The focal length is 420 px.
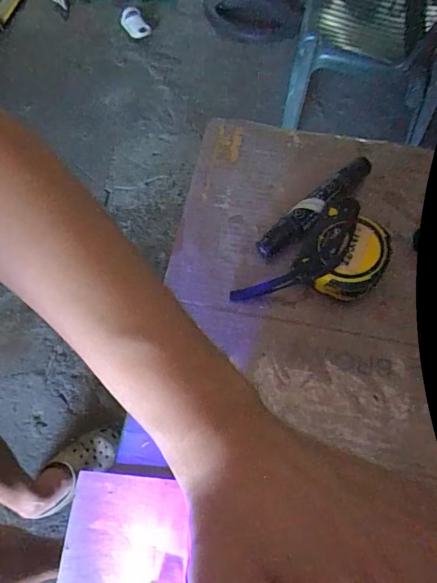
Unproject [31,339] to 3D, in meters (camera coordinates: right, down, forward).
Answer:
(-0.501, 0.129, 1.129)

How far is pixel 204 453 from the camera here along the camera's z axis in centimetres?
17.1

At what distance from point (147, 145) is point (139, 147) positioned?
0.04 meters

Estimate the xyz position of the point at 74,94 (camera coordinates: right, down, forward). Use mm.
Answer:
(-543, -744, 1589)

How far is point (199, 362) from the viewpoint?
201mm

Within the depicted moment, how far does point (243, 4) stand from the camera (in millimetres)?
1653

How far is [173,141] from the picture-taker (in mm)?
1445

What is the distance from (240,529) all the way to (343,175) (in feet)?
1.02

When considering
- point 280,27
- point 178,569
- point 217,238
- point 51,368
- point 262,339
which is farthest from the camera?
point 280,27

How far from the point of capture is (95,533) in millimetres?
279

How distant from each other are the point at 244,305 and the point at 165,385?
17.2cm

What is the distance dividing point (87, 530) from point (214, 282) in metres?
0.20

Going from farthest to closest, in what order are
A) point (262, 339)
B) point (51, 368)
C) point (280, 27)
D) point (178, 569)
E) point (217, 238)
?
point (280, 27)
point (51, 368)
point (217, 238)
point (262, 339)
point (178, 569)

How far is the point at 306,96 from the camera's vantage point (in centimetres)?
124.9

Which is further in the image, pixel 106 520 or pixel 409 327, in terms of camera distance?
pixel 409 327

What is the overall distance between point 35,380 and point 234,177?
0.89 m

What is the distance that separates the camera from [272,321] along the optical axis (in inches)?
13.61

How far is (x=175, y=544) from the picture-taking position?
275mm

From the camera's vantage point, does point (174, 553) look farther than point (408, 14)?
No

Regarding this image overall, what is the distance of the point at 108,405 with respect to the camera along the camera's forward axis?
1060mm

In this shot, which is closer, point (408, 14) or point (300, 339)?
point (300, 339)

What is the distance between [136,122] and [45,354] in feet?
2.80

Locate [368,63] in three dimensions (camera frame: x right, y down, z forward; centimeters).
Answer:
(40.9, -62.4, 115.0)
